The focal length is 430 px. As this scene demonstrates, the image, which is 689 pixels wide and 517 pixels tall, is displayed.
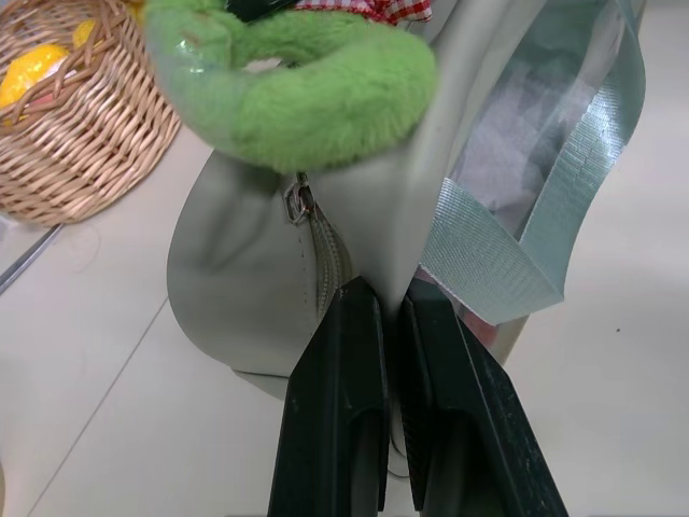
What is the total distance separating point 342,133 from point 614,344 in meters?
0.175

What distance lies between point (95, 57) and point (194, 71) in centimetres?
29.1

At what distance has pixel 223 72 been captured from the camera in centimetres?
7.4

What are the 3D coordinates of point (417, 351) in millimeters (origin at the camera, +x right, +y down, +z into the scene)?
(12, 14, 67)

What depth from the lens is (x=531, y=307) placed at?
0.132 metres

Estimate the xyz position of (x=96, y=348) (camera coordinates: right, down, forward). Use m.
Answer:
(-0.167, 0.060, 0.287)

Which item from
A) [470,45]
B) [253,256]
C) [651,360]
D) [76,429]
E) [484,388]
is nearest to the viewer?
[484,388]

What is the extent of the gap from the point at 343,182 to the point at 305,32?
3.2 cm

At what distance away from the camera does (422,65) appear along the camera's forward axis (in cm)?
7.4

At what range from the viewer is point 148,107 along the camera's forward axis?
0.339 metres

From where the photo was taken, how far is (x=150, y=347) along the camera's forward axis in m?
0.274

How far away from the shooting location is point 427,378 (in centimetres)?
6.3

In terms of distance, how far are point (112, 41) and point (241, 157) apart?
0.998 feet

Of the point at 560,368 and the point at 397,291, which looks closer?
the point at 397,291

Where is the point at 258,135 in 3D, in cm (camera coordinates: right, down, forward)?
(-1.4, -2.1, 7.2)

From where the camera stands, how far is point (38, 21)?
38.3 cm

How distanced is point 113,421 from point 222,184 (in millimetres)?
213

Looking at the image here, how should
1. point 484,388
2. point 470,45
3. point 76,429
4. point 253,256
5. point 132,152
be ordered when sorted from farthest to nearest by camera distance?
point 132,152
point 76,429
point 253,256
point 470,45
point 484,388

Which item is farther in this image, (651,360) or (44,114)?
(44,114)

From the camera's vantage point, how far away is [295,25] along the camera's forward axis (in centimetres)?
8.6

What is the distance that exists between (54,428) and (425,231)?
11.52 inches

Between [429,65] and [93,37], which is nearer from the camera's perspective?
[429,65]

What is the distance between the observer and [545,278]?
0.415ft
